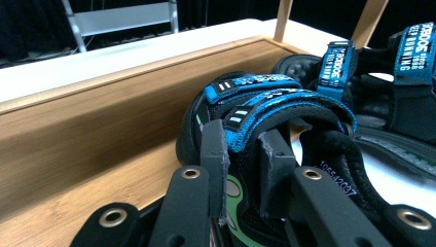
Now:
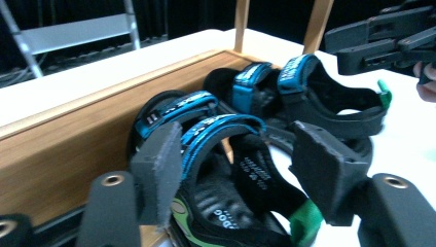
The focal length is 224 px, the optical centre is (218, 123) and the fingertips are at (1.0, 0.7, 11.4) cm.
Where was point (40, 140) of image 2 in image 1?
[77, 106]
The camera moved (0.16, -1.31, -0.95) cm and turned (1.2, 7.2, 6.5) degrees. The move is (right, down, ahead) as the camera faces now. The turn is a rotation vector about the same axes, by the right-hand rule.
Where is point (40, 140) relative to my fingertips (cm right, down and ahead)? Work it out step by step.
Match in image 1: (77, 106)
Lens distortion: small, but the shift is too small to rely on once the turn is undone
Estimated depth ≈ 24.1 cm
Right of the camera ≈ -19.3 cm
Down from the camera ≈ 1.8 cm
From the fingertips = (right, down, depth) − fingertips = (-19.3, 1.8, 24.1) − (1.0, 0.7, 11.4) = (-20.3, 1.1, 12.7) cm
Between the fingers? no
